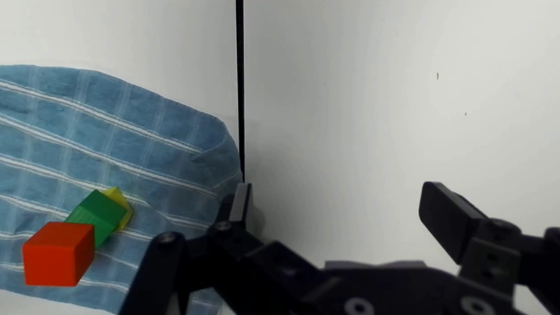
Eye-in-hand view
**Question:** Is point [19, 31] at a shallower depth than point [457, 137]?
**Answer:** yes

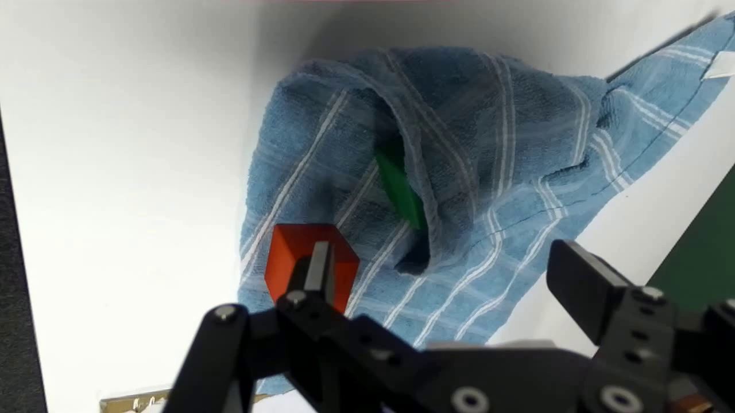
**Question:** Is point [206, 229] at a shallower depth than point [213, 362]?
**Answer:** no

